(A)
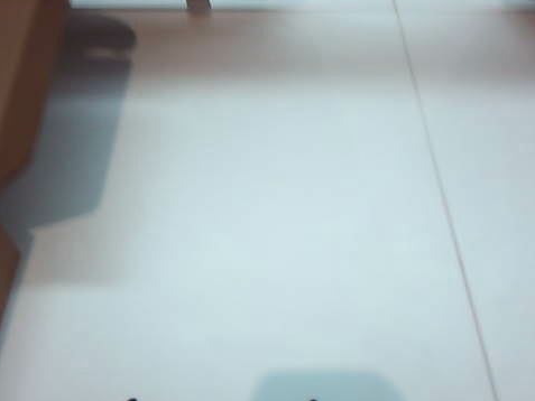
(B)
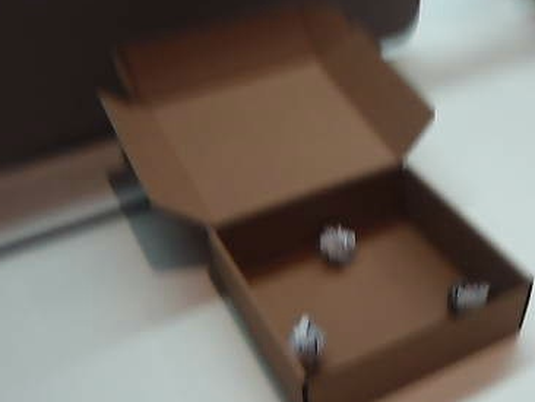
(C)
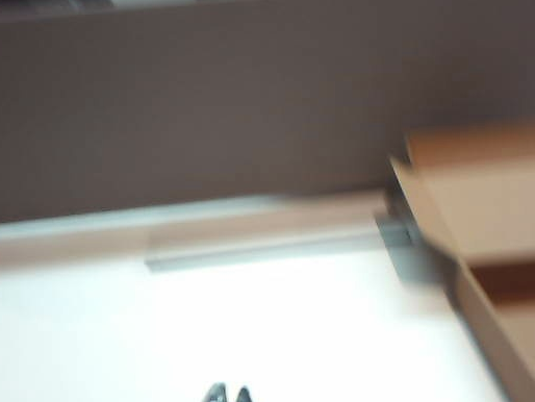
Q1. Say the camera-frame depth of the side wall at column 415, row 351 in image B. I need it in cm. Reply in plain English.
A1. Its depth is about 47.7 cm.

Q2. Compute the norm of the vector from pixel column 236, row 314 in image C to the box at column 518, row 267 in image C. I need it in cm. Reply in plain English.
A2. I get 32.3 cm.

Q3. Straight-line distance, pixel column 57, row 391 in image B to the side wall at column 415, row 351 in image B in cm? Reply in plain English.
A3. ~28.3 cm

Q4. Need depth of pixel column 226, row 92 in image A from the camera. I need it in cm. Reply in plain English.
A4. The depth is 46.0 cm.

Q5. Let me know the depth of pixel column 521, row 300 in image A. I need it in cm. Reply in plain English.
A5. I'd estimate 34.7 cm.

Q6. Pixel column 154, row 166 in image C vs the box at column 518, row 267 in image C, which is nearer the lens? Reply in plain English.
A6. It looks like the box at column 518, row 267 in image C is nearer.

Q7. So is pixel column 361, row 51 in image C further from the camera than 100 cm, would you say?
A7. No

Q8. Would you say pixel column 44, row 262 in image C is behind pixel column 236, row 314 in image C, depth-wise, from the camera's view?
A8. Yes

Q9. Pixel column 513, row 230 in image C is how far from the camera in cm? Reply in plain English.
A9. It's roughly 54.4 cm from the lens.

